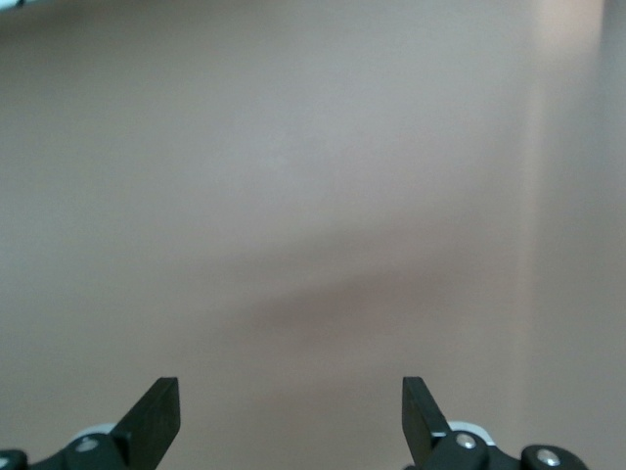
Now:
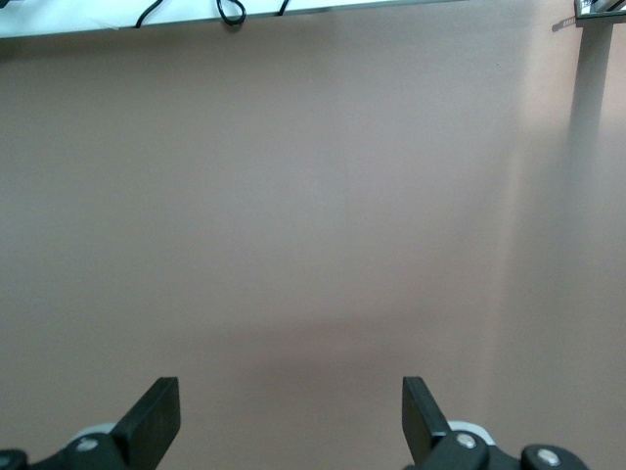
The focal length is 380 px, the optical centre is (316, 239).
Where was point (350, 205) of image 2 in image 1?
[338, 198]
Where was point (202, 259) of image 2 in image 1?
[180, 295]
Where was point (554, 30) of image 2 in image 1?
out of view
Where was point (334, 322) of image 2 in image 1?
[345, 335]
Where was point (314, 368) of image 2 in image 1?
[333, 388]
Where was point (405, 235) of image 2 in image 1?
[410, 221]
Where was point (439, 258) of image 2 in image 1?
[455, 241]
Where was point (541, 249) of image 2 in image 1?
[576, 205]
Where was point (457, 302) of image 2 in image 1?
[483, 286]
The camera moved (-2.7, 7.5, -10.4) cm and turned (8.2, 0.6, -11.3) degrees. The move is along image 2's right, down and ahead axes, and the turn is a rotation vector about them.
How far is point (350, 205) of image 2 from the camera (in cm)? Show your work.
In image 1: (338, 198)
Lens distortion: small
Without the rotation = (338, 198) rotated by (-8.2, -0.6, 11.3) degrees = (336, 257)
Shift in y = 257 - 205 = 52 px
Pixels from centre = 257 - 239 = 18 px
Depth = (focal length · move down - pixels from centre · move ahead) / shift = (380 · 7.5 - 18 · (-10.4)) / 52 = (2850 - (-187.2)) / 52 = 3037.2 / 52 = 58.4 cm
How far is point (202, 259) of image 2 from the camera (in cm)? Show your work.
In image 1: (180, 295)
Lens distortion: small
Without the rotation = (180, 295) rotated by (-8.2, -0.6, 11.3) degrees = (158, 323)
Shift in y = 323 - 259 = 64 px
Pixels from centre = 323 - 239 = 84 px
Depth = (focal length · move down - pixels from centre · move ahead) / shift = (380 · 7.5 - 84 · (-10.4)) / 64 = (2850 - (-873.6)) / 64 = 3723.6 / 64 = 58.2 cm
